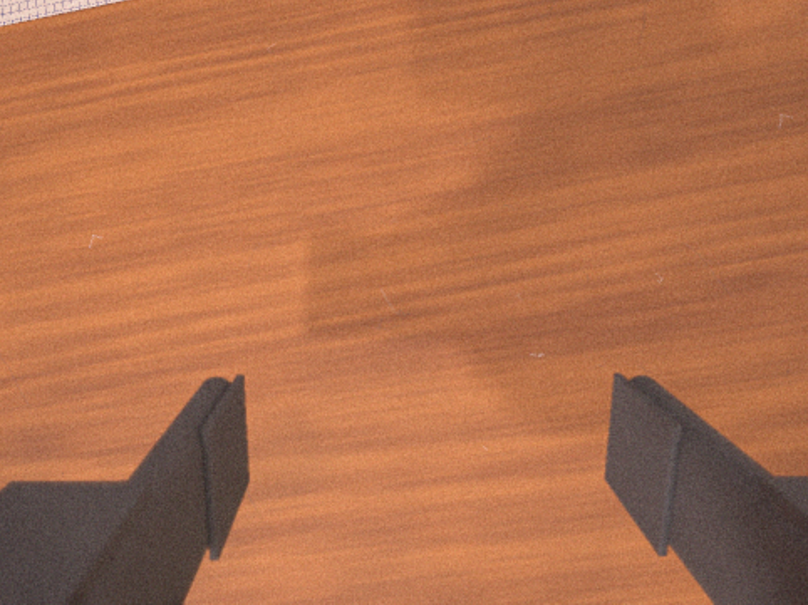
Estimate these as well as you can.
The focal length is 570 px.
The approach depth from the fingertips to point (x=133, y=86) is about 11.8 centimeters.
Taken left-right from the claw, point (x=44, y=149) is located 13.1 centimeters left.
Pointing the fingers straight at point (x=659, y=272) calls for a shift of 7.9 centimeters right and 1.6 centimeters up.
The forward offset of point (x=659, y=272) from the gripper's fingertips along the gripper's axis is 7.4 centimeters.
To line the gripper up with point (x=133, y=86), it should move 9.8 centimeters left and 7.6 centimeters up.
The up/down move of the end effector in its own frame that lines it up with point (x=44, y=149) is 5.4 centimeters up.
